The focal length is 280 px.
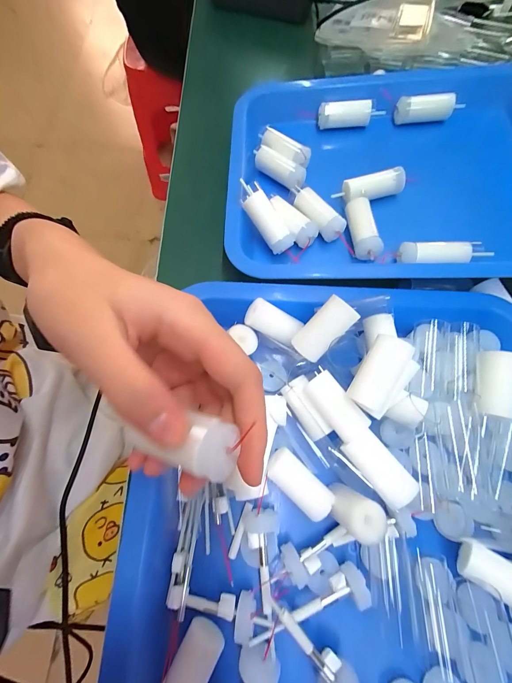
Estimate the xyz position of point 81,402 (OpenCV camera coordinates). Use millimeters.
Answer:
(-209, 73, 336)

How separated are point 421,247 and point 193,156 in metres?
0.52

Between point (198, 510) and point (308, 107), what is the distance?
36.3 centimetres

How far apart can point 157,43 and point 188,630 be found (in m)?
1.11

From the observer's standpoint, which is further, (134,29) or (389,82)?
(134,29)

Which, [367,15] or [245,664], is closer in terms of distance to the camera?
[245,664]

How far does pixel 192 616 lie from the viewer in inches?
6.01

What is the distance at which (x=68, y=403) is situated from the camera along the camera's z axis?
1.058 feet

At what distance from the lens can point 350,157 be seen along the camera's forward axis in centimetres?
30.9

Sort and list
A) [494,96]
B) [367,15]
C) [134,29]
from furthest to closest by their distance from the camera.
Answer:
[134,29] > [367,15] > [494,96]

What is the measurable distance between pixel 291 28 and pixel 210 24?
107mm

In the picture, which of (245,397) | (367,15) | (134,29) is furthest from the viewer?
(134,29)

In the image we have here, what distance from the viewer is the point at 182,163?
1.897 ft

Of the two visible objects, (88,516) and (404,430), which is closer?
(404,430)

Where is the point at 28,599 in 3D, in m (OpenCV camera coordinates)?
(-0.208, 0.236, 0.256)

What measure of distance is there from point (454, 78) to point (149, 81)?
0.94m

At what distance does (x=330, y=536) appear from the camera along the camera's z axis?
16.6 cm

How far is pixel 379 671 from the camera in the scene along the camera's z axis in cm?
15.3

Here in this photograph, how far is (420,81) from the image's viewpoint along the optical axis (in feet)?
0.88

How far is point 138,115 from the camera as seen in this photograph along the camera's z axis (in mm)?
947

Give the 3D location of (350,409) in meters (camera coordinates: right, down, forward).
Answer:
(0.056, 0.040, 0.165)

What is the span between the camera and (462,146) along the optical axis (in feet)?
0.94

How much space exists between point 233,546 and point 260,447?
94 mm
